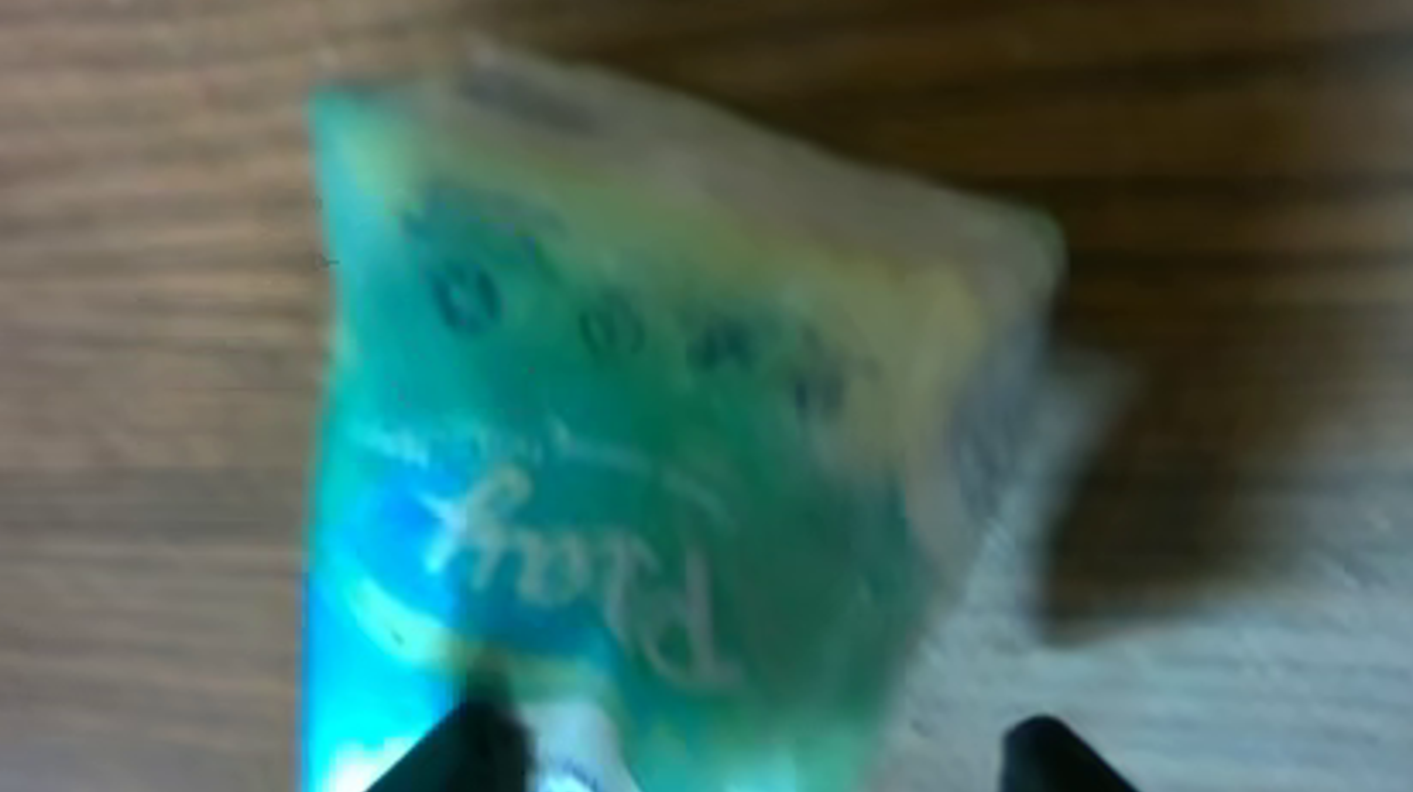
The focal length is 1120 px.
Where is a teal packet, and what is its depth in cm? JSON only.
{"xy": [684, 330], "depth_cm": 7.1}
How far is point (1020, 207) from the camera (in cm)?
9.1
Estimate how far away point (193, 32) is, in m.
0.106
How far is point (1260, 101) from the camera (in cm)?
8.3
